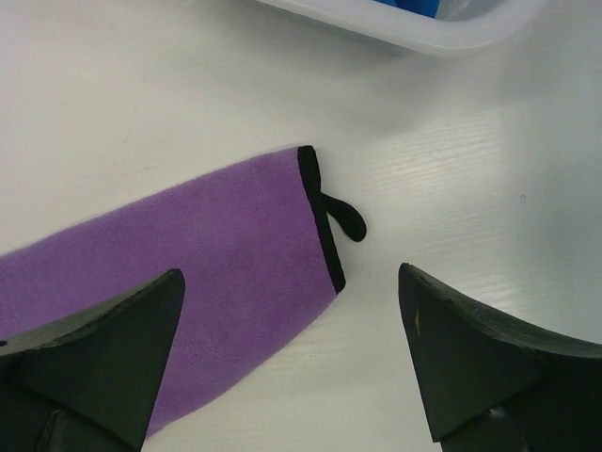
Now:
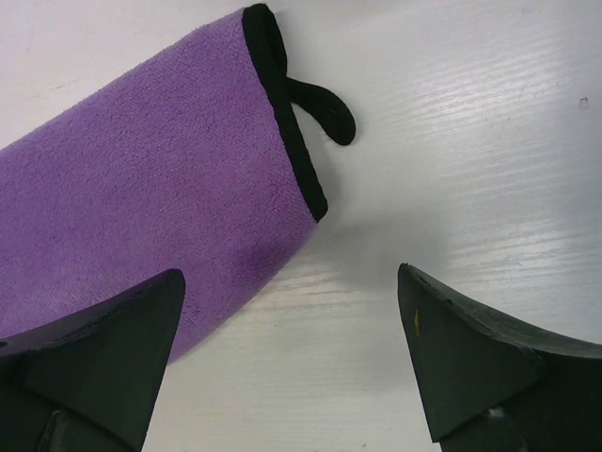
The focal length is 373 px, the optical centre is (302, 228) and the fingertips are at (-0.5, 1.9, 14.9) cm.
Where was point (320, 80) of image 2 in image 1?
[342, 196]
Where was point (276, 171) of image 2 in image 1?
[312, 259]
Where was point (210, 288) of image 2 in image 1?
[249, 341]
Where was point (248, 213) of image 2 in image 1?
[287, 286]
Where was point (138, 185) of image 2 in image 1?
[200, 258]
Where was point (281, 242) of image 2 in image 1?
[311, 309]
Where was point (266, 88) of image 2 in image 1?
[311, 202]
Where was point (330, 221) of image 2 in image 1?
[347, 295]
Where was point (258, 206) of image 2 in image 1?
[296, 282]
